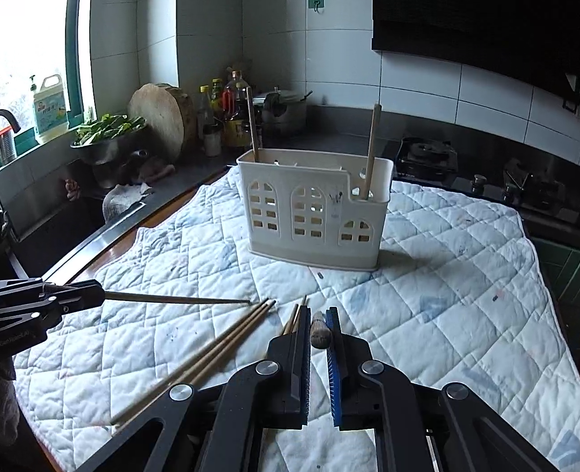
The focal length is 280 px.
### Give me the direct distance from the surface at (518, 177) to the surface at (363, 101). Roughly is fine. Say it as you would aloud.
Six hundred ninety-one millimetres

### Which one's nearer, the surface at (518, 177) or the surface at (486, 209)?
The surface at (486, 209)

### Which is closer to where the photo was taken from, the surface at (103, 118) or the surface at (119, 281)?
The surface at (119, 281)

### In the actual world, the surface at (486, 209) is how far from the surface at (119, 281)? Roughly is fine. Say it as you would aloud.
Seven hundred twenty-six millimetres

### What's the distance from my viewpoint to the surface at (363, 101)? Roughly is fine. Say it as you would aloud.
One thousand forty-two millimetres

### Let me know the depth of the surface at (248, 172). Roughly is fine. Say it as you would aloud.
Three hundred forty millimetres

### What's the spatial distance between the surface at (103, 118) and the surface at (248, 172)? Roughly is fine. Say it as you would aloud.
Six hundred ninety-one millimetres

### is the surface at (361, 301) closer than 510 millimetres to the camera
Yes

